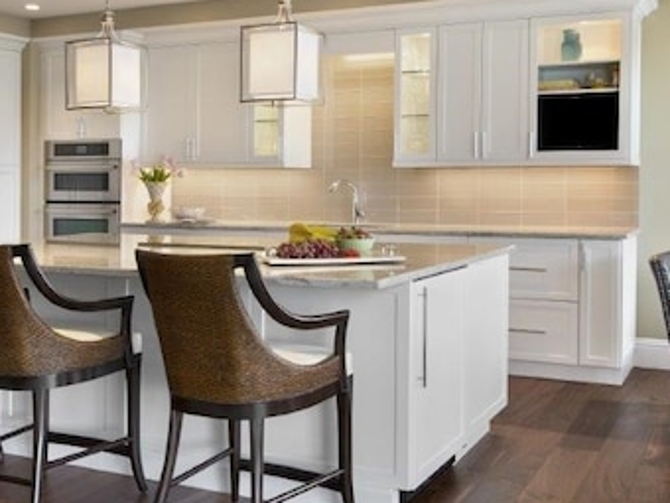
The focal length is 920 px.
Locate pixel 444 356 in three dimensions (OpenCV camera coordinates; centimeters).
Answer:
(41, 39, 341)

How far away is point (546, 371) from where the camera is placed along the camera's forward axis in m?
5.49

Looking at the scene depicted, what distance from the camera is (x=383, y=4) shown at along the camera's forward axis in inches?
232

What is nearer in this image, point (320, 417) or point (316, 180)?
point (320, 417)

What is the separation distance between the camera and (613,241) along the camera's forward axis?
5.22m

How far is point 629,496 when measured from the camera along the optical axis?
3.35 m

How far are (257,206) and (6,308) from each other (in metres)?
3.97

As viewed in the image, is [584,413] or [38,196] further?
[38,196]

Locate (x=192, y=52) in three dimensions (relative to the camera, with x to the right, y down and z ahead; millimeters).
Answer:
(-1035, -1447, 6710)

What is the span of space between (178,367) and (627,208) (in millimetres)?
3808

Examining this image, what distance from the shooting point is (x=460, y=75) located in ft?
18.9

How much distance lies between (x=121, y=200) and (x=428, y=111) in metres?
2.46

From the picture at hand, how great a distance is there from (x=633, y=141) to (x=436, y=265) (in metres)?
2.66

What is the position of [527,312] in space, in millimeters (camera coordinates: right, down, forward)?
(1162, 369, 5499)

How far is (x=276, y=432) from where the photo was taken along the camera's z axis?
324 cm

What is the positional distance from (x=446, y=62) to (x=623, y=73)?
111 cm

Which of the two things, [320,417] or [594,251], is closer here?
[320,417]

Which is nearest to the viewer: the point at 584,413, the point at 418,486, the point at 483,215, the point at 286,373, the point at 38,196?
the point at 286,373

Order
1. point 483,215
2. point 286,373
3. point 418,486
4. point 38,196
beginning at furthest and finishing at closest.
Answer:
point 38,196, point 483,215, point 418,486, point 286,373

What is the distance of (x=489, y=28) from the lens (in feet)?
18.6

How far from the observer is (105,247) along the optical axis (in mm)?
4172

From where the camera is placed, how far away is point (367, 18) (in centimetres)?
599

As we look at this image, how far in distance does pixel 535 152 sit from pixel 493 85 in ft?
1.63
